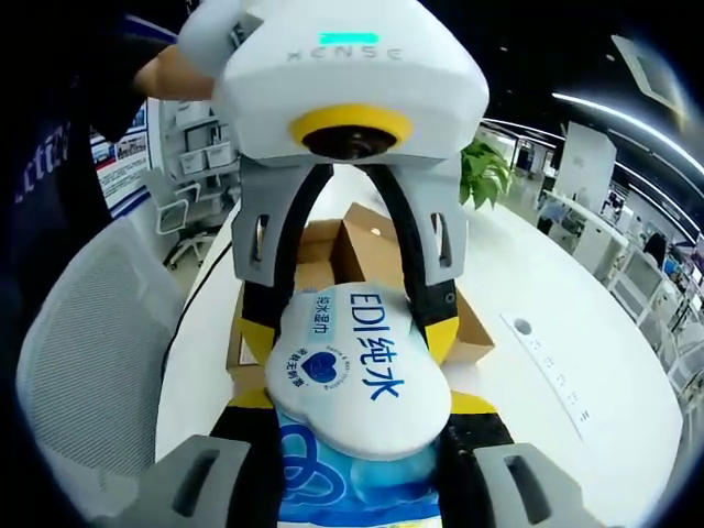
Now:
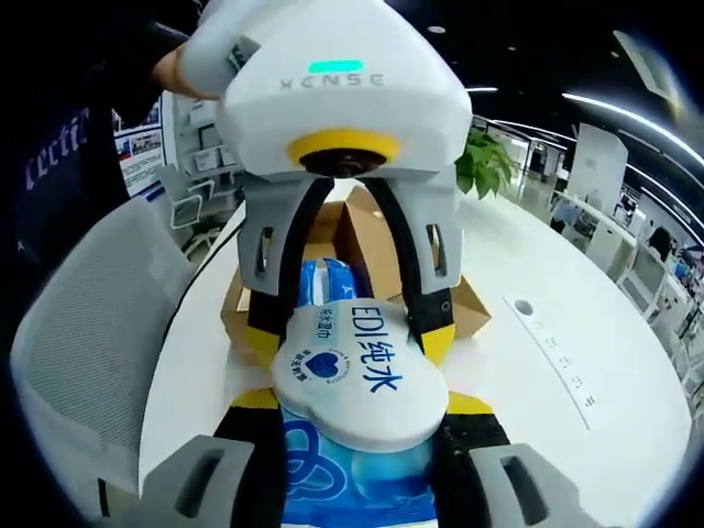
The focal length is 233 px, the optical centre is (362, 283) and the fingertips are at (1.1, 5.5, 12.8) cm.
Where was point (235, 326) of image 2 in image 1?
[242, 375]
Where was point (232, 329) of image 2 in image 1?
[239, 378]
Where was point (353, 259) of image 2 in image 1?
[351, 276]
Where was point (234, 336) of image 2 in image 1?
[238, 379]
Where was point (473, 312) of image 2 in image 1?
[475, 346]
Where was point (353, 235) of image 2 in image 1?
[351, 252]
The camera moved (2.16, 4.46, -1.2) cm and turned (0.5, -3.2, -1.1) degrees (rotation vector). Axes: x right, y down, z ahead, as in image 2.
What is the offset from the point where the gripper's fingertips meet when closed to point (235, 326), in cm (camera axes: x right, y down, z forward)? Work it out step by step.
In image 1: (242, 375)
Lens distortion: too large to triangulate
Depth by eye: about 20.0 cm
Right of the camera: about -12.4 cm
Down from the camera: about 4.2 cm
Offset = (right, down, depth) - fingertips = (-12.4, 4.2, 20.0) - (1.1, 5.5, 12.8) = (-13.5, -1.3, 7.2) cm
Would closing now pinch that exact spot? no
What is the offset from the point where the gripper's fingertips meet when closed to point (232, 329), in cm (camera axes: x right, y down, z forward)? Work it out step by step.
In image 1: (239, 378)
Lens distortion: too large to triangulate
Depth by eye: about 20.1 cm
Right of the camera: about -12.9 cm
Down from the camera: about 4.6 cm
Offset = (right, down, depth) - fingertips = (-12.9, 4.6, 20.1) - (1.1, 5.5, 12.8) = (-14.0, -0.9, 7.3) cm
Would closing now pinch that exact spot? no
